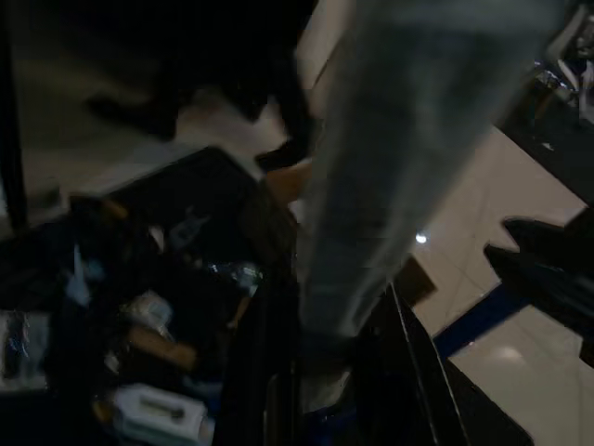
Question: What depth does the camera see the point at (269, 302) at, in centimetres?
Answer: 7.2

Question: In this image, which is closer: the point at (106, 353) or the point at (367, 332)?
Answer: point at (367, 332)

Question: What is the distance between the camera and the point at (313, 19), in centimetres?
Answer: 81.8

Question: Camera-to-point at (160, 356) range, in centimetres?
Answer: 46.2

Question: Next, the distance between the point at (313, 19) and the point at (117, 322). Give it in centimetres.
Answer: 72.5

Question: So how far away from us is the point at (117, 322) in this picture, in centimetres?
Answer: 45.9

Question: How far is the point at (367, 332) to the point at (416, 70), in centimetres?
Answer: 4.8

